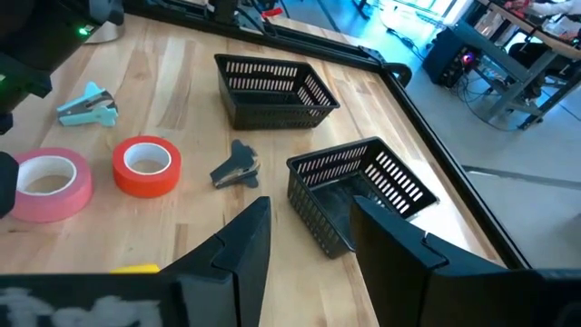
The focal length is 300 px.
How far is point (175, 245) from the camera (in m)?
0.260
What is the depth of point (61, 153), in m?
0.257
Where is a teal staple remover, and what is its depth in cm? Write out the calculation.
Position in the image: (89, 109)
Edge pixels: (65, 104), (114, 104)
Span in the image = 114 − 65 = 49 px
Physical span ≈ 4.9 cm
Depth = focal length × physical span ÷ span in the image = 300 × 4.9 ÷ 49 = 30.0 cm
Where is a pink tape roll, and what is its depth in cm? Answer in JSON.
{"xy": [49, 162], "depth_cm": 25.4}
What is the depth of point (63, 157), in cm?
25.5
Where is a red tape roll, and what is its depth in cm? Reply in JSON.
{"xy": [138, 149], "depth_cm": 29.5}
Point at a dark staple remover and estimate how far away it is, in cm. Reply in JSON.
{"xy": [237, 172], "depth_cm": 31.1}
